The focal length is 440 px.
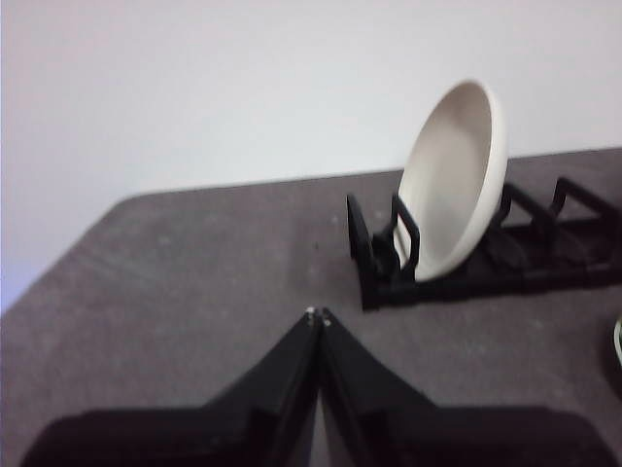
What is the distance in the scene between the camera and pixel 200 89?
2.372 feet

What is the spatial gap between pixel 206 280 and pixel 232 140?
0.339 meters

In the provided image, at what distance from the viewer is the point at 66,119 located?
2.383 ft

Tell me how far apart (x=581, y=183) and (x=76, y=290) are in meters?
0.705

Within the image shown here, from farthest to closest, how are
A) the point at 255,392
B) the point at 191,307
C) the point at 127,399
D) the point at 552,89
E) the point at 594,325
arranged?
the point at 552,89 → the point at 191,307 → the point at 594,325 → the point at 127,399 → the point at 255,392

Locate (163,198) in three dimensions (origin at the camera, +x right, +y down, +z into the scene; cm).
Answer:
(-26.5, -6.0, 75.8)

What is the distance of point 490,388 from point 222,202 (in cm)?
51.0

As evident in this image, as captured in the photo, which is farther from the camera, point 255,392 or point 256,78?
point 256,78

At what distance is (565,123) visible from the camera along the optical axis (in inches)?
31.50

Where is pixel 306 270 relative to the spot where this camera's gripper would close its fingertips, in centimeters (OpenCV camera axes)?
(-1.3, 1.5, 36.9)

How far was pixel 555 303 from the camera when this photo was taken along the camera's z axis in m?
0.411

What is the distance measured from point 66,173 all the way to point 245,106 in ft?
1.081

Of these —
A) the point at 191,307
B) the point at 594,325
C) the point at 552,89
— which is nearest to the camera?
the point at 594,325

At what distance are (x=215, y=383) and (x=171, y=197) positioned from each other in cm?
48.1

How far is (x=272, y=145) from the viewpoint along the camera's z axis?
2.528 ft

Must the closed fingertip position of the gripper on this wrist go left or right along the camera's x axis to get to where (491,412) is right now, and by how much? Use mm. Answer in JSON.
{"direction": "right", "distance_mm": 22}

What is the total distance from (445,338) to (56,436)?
0.362m

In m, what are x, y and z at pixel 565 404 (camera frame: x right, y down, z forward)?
(0.172, 0.119, 0.309)

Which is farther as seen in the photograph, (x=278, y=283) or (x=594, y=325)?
(x=278, y=283)

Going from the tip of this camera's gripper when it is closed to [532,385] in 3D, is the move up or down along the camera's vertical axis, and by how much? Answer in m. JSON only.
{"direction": "down", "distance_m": 0.085}

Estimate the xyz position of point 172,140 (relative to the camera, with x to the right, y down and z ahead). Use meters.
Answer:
(-0.248, -0.159, 0.754)

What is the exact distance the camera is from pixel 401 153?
794mm

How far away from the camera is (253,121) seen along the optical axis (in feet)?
2.462

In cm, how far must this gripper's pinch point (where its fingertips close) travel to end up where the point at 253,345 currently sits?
27.6

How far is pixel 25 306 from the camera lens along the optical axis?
18.92 inches

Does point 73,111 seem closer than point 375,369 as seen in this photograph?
No

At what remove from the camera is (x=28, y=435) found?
324mm
